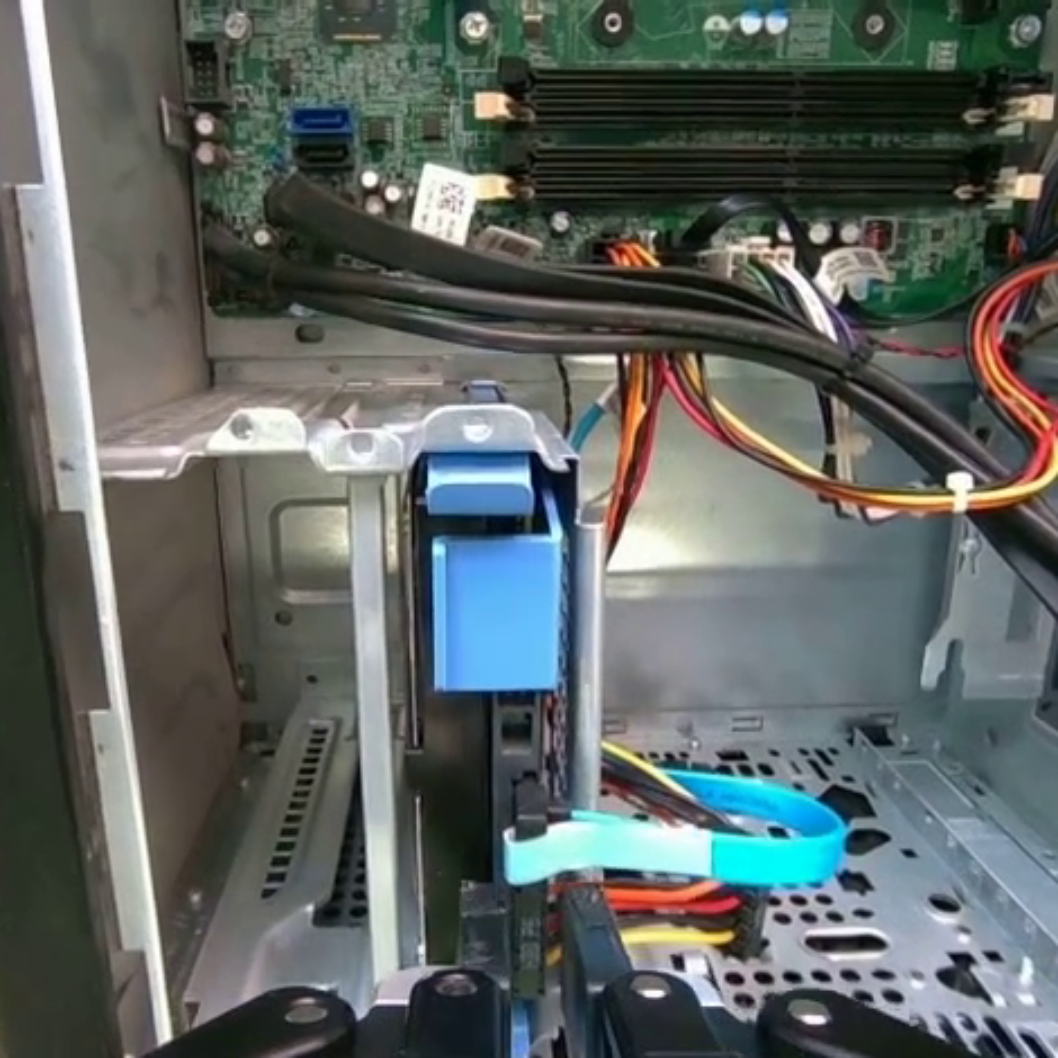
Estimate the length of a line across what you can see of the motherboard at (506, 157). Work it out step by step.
Real size ≈ 23.2 cm
Endpoints: (194, 157), (1023, 157)
Size in the image = 1023 - 194 = 829 px
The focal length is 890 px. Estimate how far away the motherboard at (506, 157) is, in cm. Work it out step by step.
Depth = focal length · real size / size in the image = 890 · 23.2 / 829 = 24.9 cm
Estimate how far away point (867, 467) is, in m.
0.300
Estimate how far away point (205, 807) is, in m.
0.251
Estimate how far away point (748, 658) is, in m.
0.322
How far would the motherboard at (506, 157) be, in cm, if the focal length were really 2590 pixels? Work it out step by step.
Depth = focal length · real size / size in the image = 2590 · 23.2 / 829 = 72.5 cm
